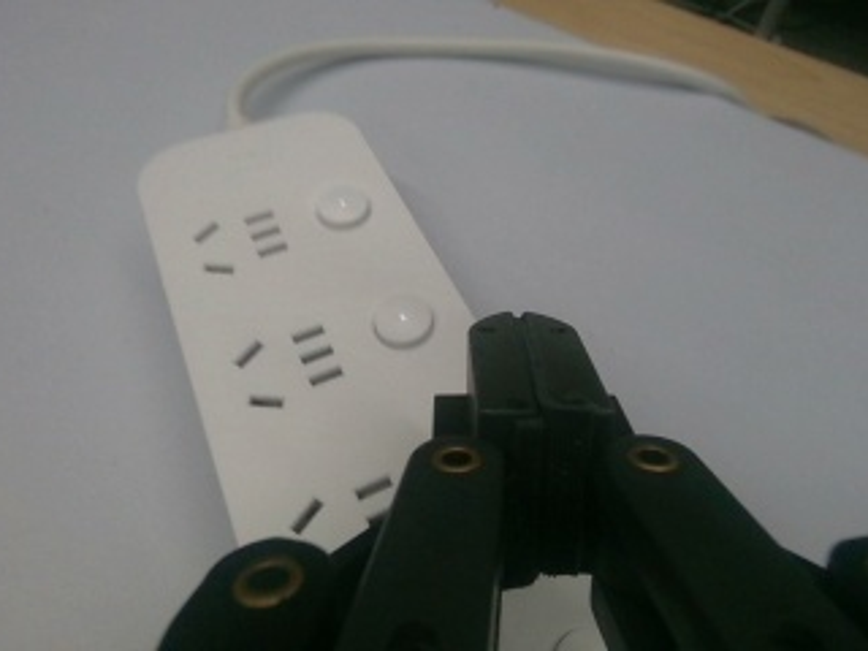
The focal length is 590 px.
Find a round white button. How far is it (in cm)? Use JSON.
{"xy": [402, 318], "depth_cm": 14.5}
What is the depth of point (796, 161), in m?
0.238
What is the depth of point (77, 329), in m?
0.175
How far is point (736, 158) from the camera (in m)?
0.238
